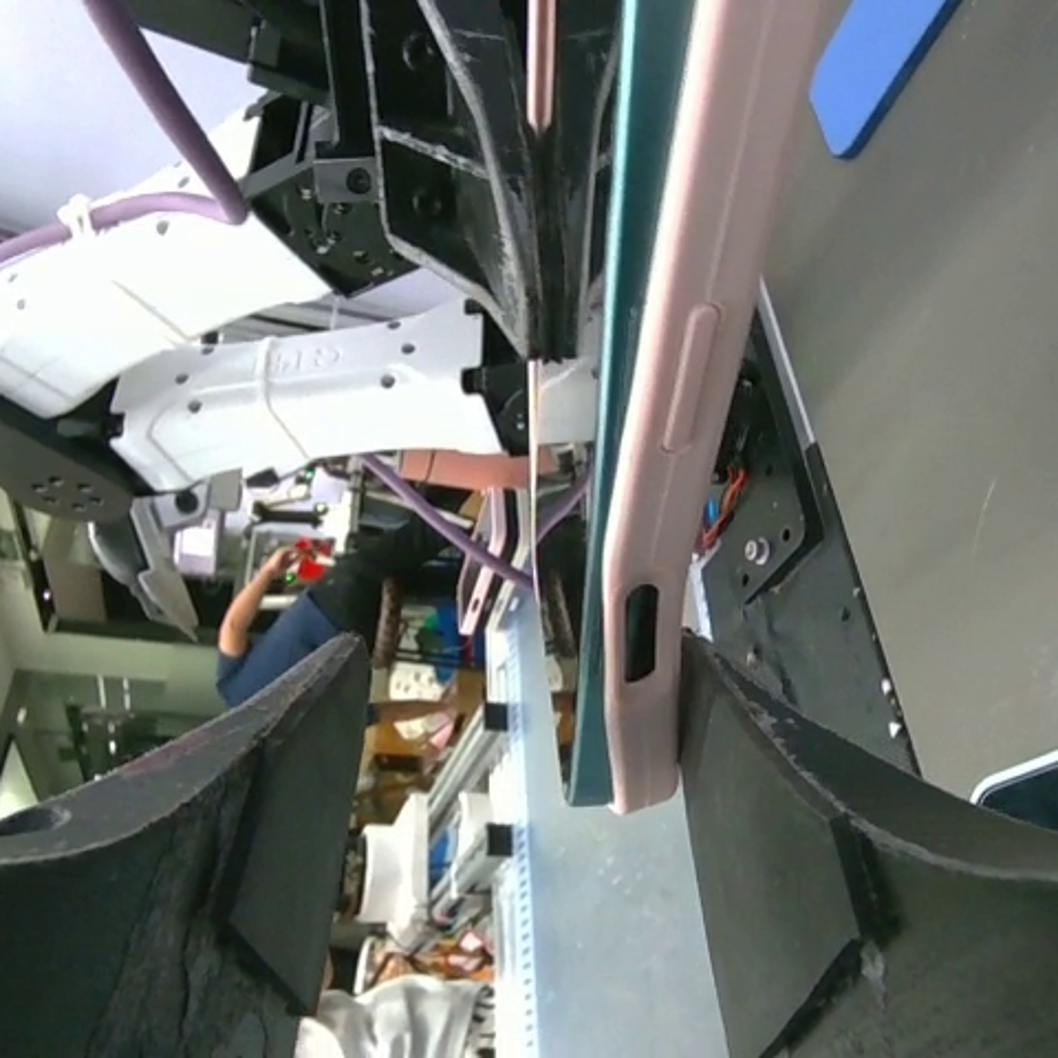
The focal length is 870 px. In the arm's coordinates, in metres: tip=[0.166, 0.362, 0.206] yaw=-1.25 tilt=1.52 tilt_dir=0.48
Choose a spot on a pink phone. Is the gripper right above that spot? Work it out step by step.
Pink phone: pixel (750, 56)
Going straight down, the gripper lands: right of the image
Offset right in the image ≈ 0.100 m, ignoring height (the point only appears left of the landing spot because of the viewpoint)
Offset up in the image ≈ 0.011 m
Image right, in the arm's axes = (cos(yaw), sin(yaw)) = (cos(-1.25), sin(-1.25)) = (0.315, -0.949)
Image up, in the arm's axes = (-sin(yaw), cos(yaw)) = (0.949, 0.315)
Move = offset right × image right + offset up × image up = 0.100 × (0.315, -0.949) + 0.011 × (0.949, 0.315) = (0.042, -0.091) m
New position = tip + move = (0.166, 0.362) + (0.042, -0.091) = (0.208, 0.271) m
Length of the move = √(0.042² + (-0.091)²) = 0.100 m
Lined up (within 0.02 m)? 0.100 ≥ 0.02, so no
